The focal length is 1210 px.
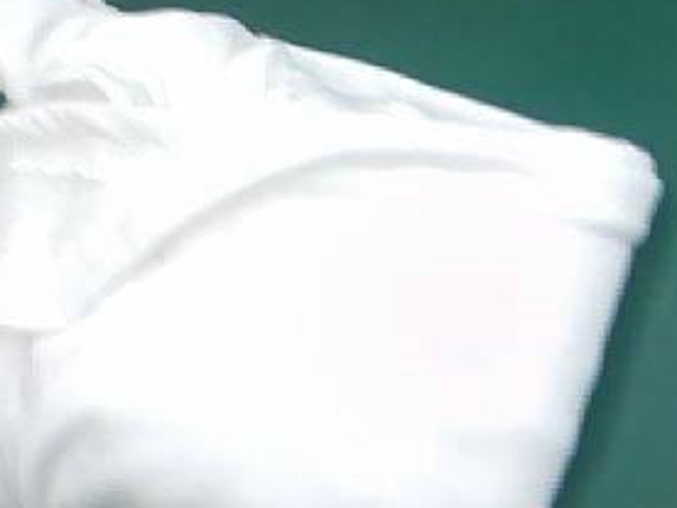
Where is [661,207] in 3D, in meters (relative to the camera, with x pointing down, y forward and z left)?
(-0.012, 0.311, -0.084)

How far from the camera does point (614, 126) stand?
1.049ft

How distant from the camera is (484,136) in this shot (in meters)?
0.313

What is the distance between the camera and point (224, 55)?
0.353m

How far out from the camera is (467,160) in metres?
0.311

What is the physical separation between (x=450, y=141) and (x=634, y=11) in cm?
6.2

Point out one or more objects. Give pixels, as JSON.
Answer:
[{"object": "T-shirt", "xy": [268, 381]}]

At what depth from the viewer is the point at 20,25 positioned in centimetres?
38.5

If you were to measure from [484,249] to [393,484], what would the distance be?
0.208 ft

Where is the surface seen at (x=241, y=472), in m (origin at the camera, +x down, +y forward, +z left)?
(0.055, 0.305, 0.024)

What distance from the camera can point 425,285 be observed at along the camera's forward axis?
30.8cm

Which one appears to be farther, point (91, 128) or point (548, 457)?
point (91, 128)

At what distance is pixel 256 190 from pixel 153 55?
59 mm

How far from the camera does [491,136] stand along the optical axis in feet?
1.024

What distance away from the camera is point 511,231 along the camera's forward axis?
304 millimetres

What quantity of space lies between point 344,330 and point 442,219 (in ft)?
0.125
